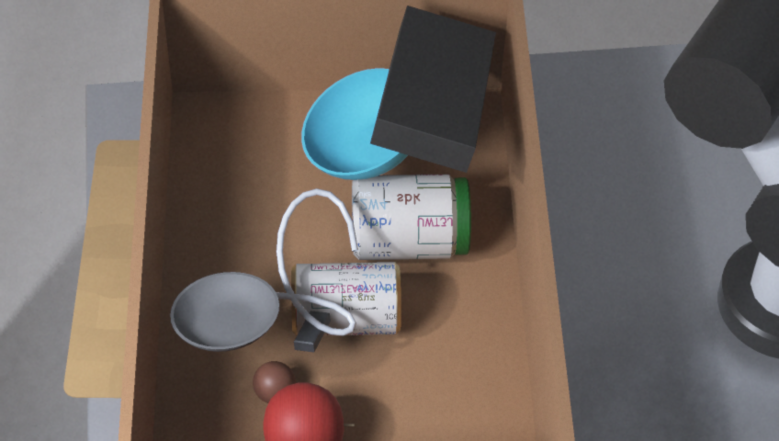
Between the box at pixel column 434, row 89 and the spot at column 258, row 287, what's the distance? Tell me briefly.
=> Estimated: 0.27 m.
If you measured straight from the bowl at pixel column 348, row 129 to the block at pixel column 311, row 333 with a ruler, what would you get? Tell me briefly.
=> Around 0.27 m, point to point.
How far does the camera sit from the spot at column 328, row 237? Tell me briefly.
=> Looks like 1.87 m.
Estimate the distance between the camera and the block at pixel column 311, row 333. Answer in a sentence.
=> I'd say 1.70 m.
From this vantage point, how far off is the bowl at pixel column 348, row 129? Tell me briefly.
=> 1.87 m from the camera.
